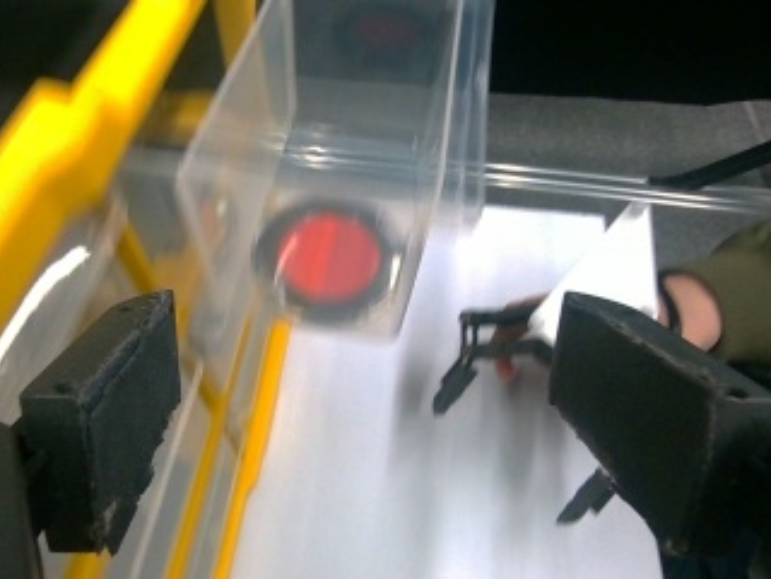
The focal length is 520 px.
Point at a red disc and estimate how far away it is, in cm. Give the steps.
Location: (328, 249)
Opposite edges: (280, 256), (381, 256)
Apparent size = 381 - 280 = 101 px
Actual size ≈ 3.7 cm
Distance = focal length × actual size / apparent size = 520 × 3.7 / 101 = 19.0 cm
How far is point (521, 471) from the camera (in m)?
0.37
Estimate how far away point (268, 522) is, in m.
0.36
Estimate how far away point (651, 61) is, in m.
1.18
